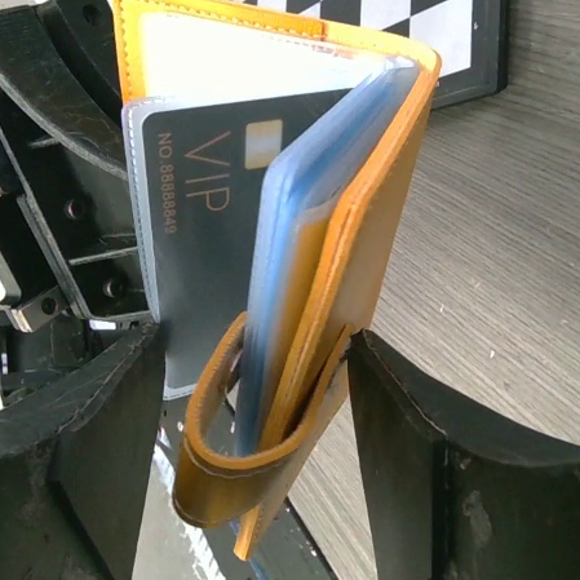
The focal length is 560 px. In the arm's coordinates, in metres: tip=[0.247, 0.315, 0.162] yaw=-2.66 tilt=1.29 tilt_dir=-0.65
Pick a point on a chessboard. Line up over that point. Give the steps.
Chessboard: pixel (434, 1)
Spot straight below the gripper: (551, 347)
Gap right in the picture ≈ -0.028 m
Gap up in the picture ≈ 0.165 m
Picture right, in the arm's axes = (cos(yaw), sin(yaw)) = (cos(-2.66), sin(-2.66)) = (-0.886, -0.463)
Picture up, in the arm's axes = (-sin(yaw), cos(yaw)) = (0.463, -0.886)
Move = gap right * picture right + gap up * picture up = -0.028 * (-0.886, -0.463) + 0.165 * (0.463, -0.886) = (0.101, -0.133) m
Target = tip + move = (0.247, 0.315) + (0.101, -0.133) = (0.348, 0.182) m
Distance to move = sqrt(0.101^2 + (-0.133)^2) = 0.167 m
Lined up before the move (within 0.02 m)? 0.167 >= 0.02, so no
